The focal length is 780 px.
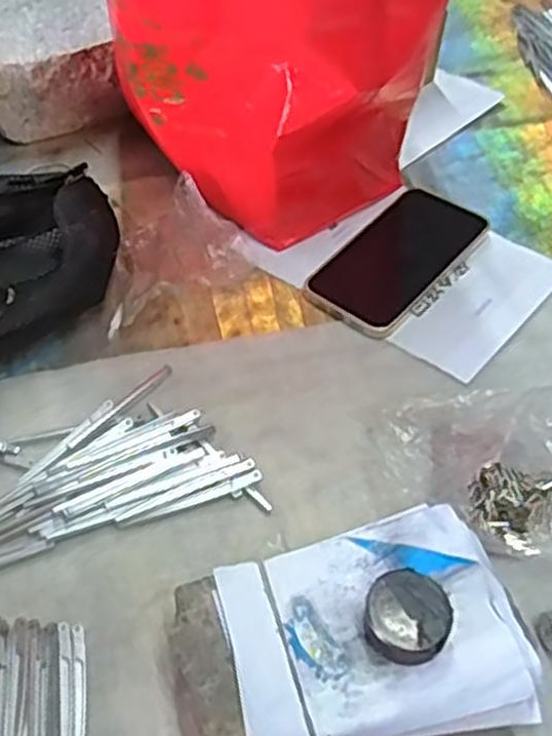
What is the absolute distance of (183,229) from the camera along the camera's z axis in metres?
0.582

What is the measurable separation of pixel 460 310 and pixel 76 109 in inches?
14.41

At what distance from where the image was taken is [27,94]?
623mm

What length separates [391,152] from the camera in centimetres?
62.5

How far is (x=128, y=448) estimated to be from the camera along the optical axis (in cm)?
47.7

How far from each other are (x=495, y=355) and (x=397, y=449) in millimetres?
108

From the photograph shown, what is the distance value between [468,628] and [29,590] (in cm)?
23.3

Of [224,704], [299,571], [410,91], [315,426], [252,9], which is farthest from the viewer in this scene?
[410,91]

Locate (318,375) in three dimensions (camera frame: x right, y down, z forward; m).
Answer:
(0.027, 0.004, 0.522)

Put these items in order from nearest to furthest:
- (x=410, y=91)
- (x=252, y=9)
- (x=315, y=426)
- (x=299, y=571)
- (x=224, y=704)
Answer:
(x=224, y=704), (x=299, y=571), (x=252, y=9), (x=315, y=426), (x=410, y=91)

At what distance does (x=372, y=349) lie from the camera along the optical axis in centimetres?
53.9

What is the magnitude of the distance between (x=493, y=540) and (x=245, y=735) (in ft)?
0.593

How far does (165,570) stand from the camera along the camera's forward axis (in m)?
0.443

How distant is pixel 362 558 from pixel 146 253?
0.281 metres

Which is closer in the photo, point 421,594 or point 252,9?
point 421,594

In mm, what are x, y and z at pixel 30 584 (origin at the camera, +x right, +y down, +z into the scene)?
(-139, 121, 432)

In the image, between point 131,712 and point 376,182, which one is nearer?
point 131,712

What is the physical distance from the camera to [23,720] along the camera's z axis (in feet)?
1.256

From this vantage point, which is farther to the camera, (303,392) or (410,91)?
(410,91)

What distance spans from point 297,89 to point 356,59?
42 mm

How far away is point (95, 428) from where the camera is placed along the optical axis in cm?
48.7

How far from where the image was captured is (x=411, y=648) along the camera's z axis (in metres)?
0.364

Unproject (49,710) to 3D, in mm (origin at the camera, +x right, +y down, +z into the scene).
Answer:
(-114, 171, 389)
